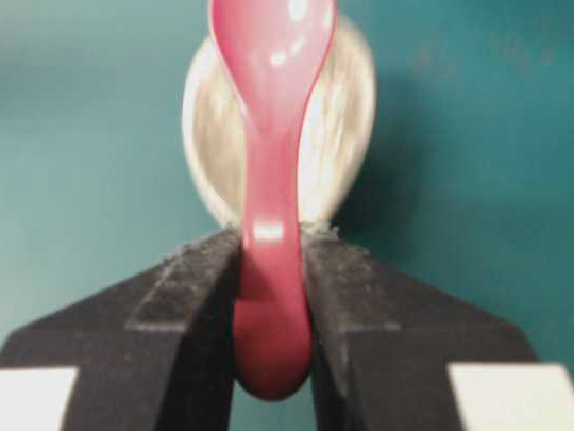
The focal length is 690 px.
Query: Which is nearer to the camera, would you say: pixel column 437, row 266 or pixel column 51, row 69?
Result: Pixel column 437, row 266 is nearer.
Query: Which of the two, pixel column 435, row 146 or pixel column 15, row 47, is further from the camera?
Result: The more distant is pixel column 15, row 47.
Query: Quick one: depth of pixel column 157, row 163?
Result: 10.0 in or so.
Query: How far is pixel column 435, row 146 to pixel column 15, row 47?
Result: Around 7.4 in.
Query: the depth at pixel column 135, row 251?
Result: Estimated at 9.3 in.
